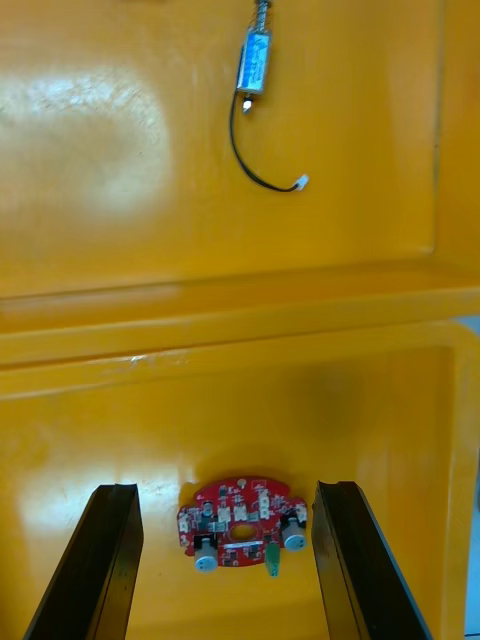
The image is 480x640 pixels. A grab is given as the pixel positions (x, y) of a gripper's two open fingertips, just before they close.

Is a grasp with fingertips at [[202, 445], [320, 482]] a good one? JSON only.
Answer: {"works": false, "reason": "slips"}

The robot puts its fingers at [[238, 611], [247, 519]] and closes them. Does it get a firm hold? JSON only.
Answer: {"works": false, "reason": "misses"}

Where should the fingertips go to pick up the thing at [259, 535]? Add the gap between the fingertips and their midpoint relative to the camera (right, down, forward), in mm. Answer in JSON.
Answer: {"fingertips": [[220, 560], [235, 460]], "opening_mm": 85, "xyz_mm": [-2, 143, 276]}

